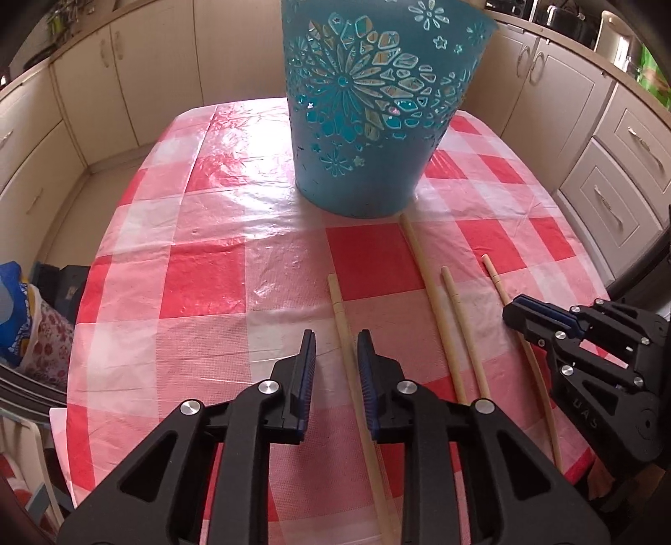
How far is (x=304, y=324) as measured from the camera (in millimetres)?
138

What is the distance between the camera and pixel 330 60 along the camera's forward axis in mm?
92

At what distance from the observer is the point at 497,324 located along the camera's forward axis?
147 millimetres

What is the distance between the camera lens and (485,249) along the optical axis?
0.602ft

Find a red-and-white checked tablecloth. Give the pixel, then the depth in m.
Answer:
(201, 273), 0.147 m

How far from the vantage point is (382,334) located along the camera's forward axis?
13.9 centimetres

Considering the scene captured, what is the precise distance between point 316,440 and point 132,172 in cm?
129.2

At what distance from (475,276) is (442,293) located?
0.04 metres

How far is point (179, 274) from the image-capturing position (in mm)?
144

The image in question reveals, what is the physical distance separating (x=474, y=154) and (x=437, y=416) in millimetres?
321

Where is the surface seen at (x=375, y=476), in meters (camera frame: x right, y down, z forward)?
(0.020, 0.099, 0.095)

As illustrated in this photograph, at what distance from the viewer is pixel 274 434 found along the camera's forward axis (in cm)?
6.2

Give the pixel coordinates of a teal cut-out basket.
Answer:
[357, 168]

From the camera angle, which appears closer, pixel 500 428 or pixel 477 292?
pixel 500 428

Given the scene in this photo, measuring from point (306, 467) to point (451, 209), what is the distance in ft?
0.71

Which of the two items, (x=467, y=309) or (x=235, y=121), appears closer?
(x=467, y=309)

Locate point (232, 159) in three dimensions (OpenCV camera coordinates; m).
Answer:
(-0.095, -0.107, 0.213)

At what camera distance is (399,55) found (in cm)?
8.1

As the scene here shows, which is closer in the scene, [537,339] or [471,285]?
[537,339]

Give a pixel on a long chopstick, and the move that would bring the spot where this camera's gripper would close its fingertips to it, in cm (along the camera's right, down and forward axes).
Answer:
[428,285], offset (6.1, -2.6, 2.8)
